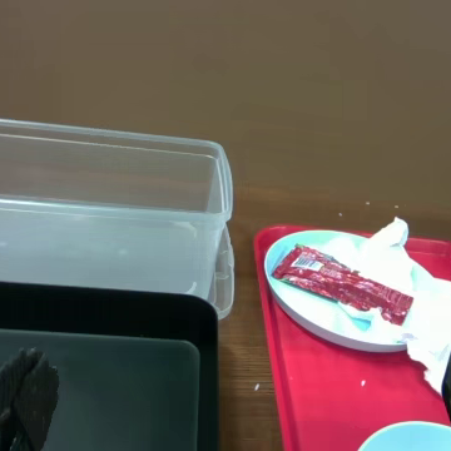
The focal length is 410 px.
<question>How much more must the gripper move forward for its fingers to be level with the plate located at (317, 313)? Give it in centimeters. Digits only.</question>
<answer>23.7</answer>
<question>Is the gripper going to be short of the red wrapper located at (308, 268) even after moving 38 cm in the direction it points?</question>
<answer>Nope.</answer>
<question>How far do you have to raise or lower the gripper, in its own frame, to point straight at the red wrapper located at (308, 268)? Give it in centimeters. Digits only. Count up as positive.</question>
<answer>-14.8</answer>
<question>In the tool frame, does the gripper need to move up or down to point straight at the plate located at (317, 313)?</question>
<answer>down</answer>
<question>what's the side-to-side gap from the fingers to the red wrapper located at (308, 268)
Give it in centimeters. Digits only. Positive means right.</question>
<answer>+6.0</answer>
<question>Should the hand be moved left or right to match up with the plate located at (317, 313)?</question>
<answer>right</answer>
